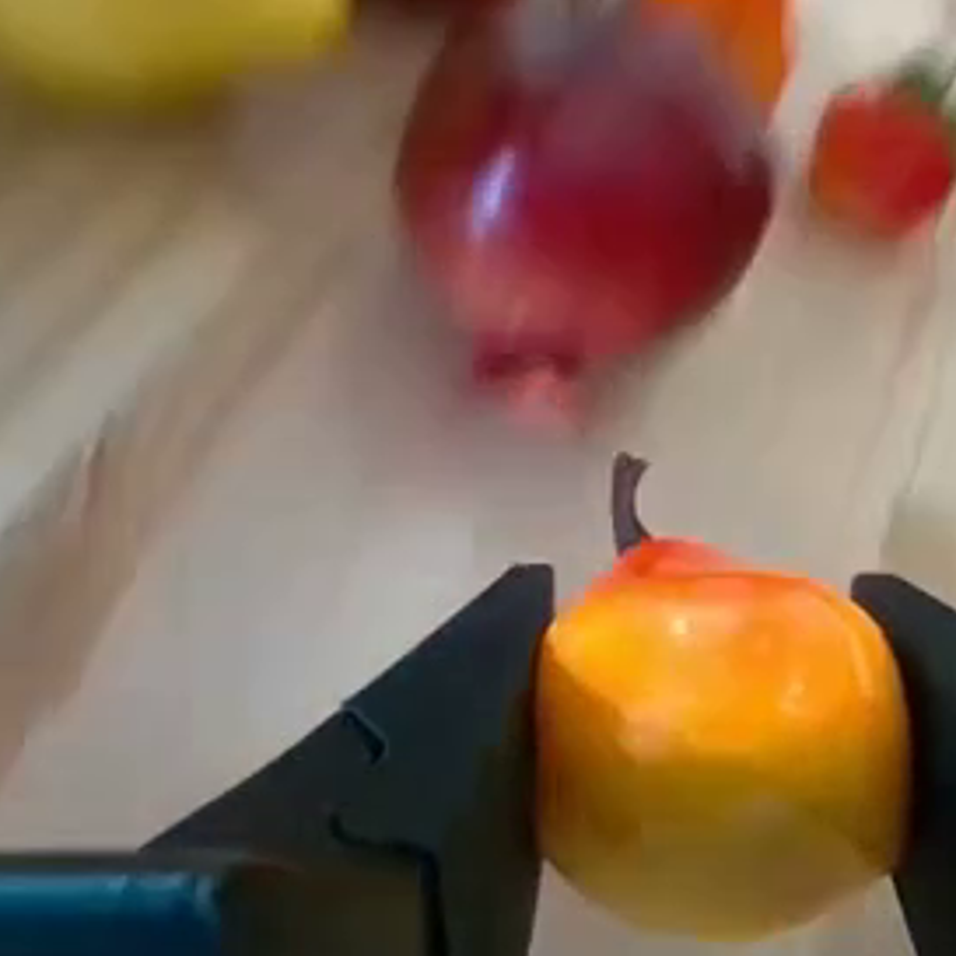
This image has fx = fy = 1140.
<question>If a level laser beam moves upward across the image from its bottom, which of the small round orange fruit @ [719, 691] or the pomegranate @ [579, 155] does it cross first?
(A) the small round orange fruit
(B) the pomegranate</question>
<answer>A</answer>
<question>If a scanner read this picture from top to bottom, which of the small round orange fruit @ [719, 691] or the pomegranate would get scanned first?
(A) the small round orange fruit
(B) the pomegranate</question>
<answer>B</answer>
